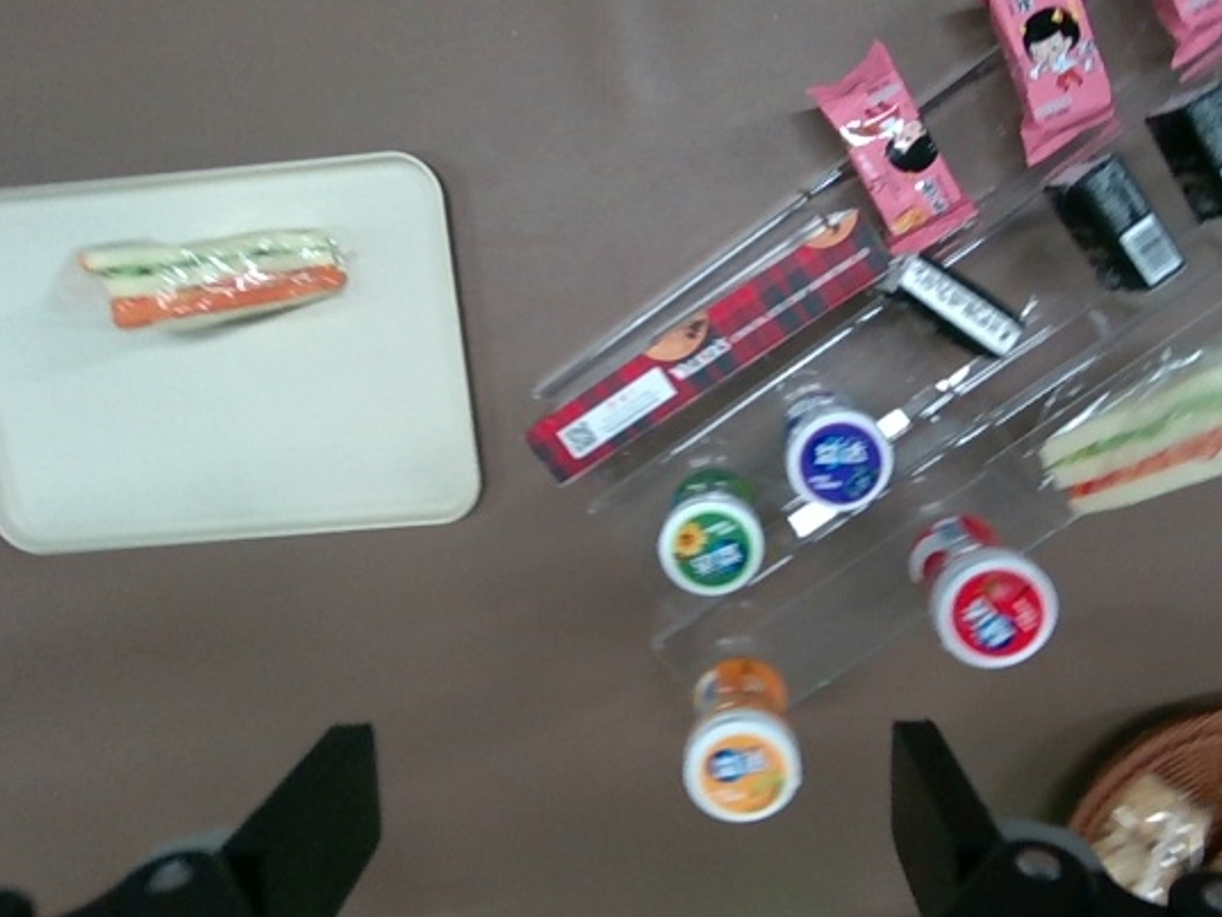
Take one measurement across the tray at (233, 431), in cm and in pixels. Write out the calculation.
True size ≈ 26.8 cm
Opposite edges: (195, 172), (230, 537)
Size in the image = √((230 − 195)² + (537 − 172)²) = 367 px
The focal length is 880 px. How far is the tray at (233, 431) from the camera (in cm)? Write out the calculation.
Distance from the camera = focal length × true size ÷ size in the image = 880 × 26.8 ÷ 367 = 64.3 cm
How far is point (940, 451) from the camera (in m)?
0.621
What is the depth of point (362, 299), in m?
0.627
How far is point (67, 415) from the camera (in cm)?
65.0
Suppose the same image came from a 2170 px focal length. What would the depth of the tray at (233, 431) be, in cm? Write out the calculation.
Distance from the camera = focal length × true size ÷ size in the image = 2170 × 26.8 ÷ 367 = 158.5 cm
